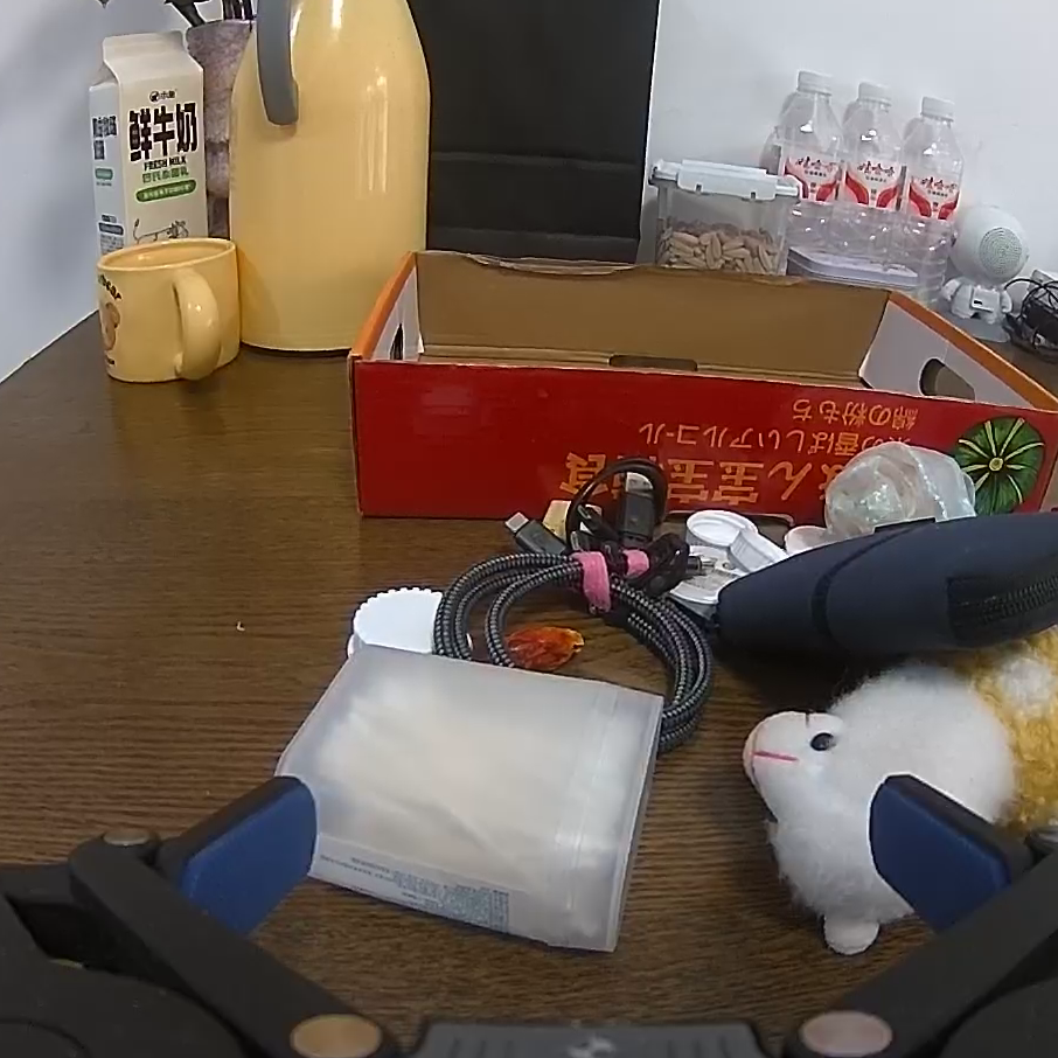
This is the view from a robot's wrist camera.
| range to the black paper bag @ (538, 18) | 580 mm |
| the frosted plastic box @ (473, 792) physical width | 83 mm |
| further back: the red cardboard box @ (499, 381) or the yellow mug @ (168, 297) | the yellow mug |
